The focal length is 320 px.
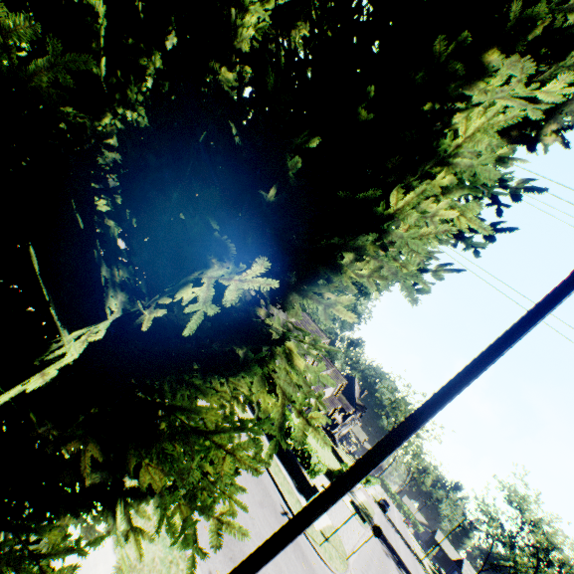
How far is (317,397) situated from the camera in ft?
14.4

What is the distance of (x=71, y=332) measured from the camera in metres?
2.45

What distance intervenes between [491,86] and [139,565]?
27.4 ft

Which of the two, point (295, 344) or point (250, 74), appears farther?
point (250, 74)

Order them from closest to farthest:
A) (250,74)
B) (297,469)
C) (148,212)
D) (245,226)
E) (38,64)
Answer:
(38,64), (245,226), (148,212), (250,74), (297,469)

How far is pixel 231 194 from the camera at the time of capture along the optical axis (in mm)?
3300

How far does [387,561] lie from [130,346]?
1340 inches

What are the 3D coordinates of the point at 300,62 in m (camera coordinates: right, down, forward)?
(0.13, -2.18, 3.09)

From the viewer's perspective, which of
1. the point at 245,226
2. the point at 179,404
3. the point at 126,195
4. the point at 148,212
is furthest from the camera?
the point at 148,212

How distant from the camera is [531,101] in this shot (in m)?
3.91

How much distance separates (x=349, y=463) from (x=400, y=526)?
20175 millimetres

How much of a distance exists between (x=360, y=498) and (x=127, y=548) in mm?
41127

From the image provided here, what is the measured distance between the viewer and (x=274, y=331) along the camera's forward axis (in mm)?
3347

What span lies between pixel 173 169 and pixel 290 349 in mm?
2052

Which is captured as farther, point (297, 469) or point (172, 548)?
point (297, 469)

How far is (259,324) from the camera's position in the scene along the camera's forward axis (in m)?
3.16

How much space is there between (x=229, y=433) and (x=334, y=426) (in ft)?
210

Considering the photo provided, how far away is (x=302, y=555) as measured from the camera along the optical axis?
1183 centimetres

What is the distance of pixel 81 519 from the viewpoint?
2.40 meters

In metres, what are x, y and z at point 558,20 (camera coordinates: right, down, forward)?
(3.19, -3.13, 3.73)

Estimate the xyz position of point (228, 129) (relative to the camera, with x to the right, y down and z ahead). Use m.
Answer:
(-0.71, -1.89, 3.84)

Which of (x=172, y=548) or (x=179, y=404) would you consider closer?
(x=179, y=404)

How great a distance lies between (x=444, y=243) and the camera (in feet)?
16.4
